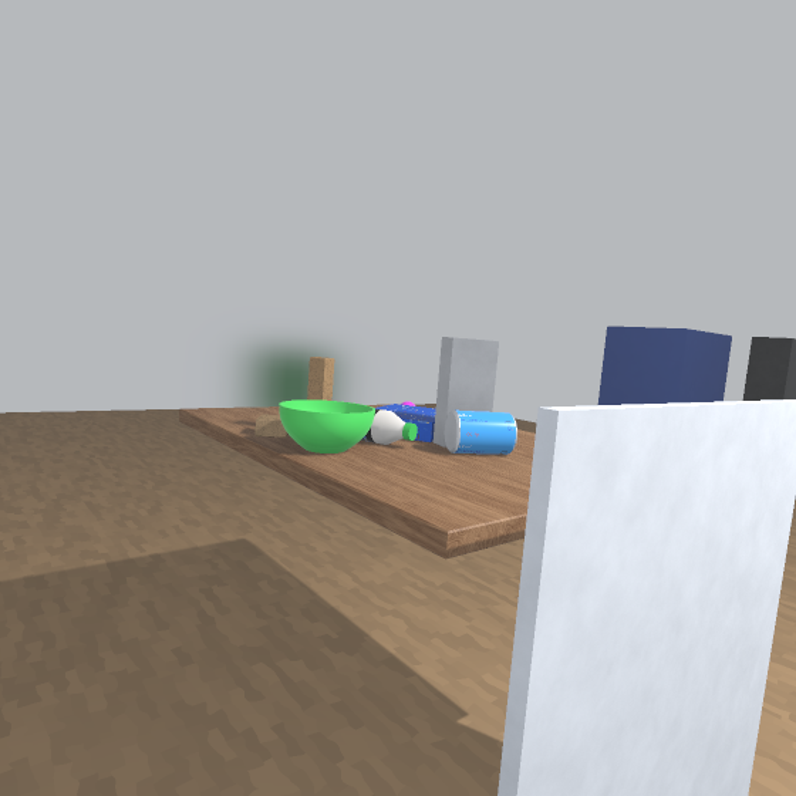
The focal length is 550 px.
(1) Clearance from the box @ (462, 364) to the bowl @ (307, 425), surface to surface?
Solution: Roughly 145 millimeters.
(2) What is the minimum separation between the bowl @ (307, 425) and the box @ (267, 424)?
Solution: Roughly 35 millimeters.
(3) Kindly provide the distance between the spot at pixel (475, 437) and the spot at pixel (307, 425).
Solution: Roughly 283 millimeters.
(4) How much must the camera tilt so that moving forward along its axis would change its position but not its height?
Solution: Roughly 6 degrees.
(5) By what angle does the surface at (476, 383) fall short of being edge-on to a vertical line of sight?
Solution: Roughly 0 degrees.
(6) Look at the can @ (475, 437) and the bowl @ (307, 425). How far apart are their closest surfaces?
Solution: Roughly 136 millimeters.
